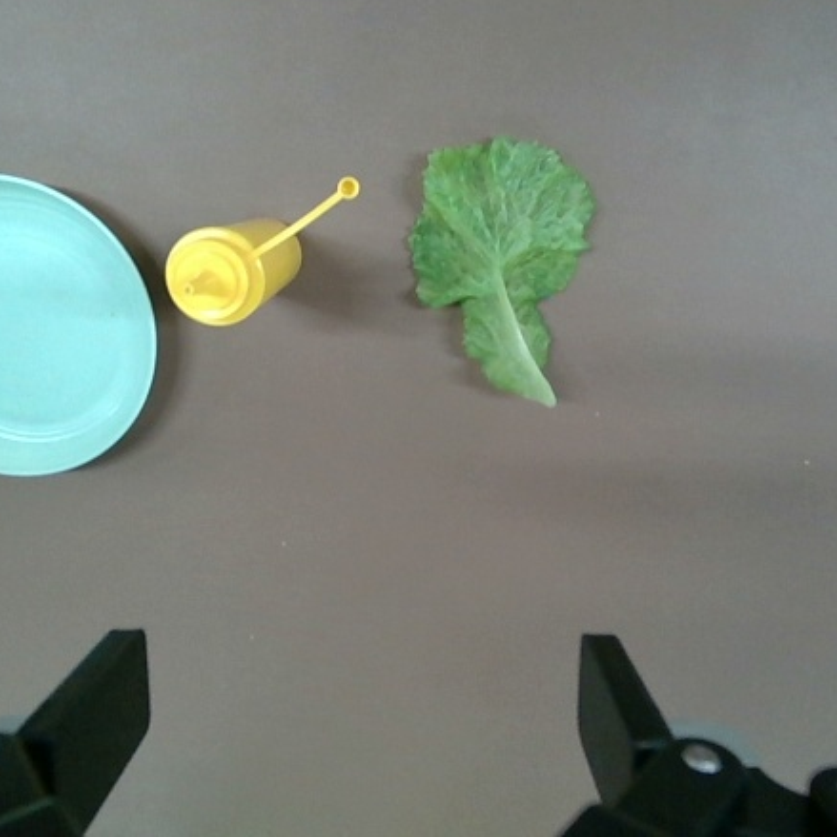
**If I tell the robot to shift its gripper rightward in the camera frame, will that help it reach the green lettuce leaf?**
yes

**Would tapping the mint-green plate near column 4, row 321 from the left move it closer to the middle of the image?**
yes

